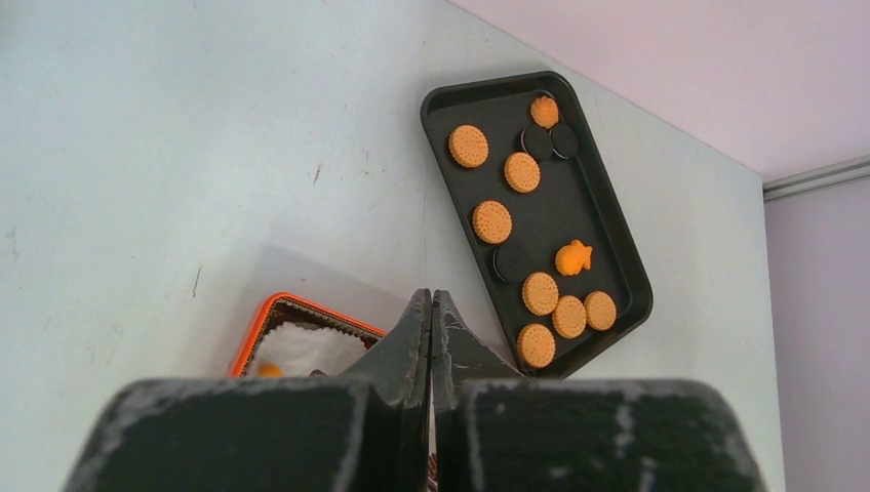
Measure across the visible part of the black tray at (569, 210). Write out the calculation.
Real span ≈ 34.2 cm
Opposite edges: (487, 81), (595, 354)
Span in pixels = √((595 - 487)² + (354 - 81)²) = 294 px
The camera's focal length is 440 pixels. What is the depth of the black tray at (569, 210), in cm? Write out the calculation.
Depth = focal length × real span / span in pixels = 440 × 34.2 / 294 = 51.2 cm
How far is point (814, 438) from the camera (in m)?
0.703
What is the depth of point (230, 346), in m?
0.354
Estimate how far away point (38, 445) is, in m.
0.290
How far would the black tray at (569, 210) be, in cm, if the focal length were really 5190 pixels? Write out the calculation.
Depth = focal length × real span / span in pixels = 5190 × 34.2 / 294 = 603.7 cm
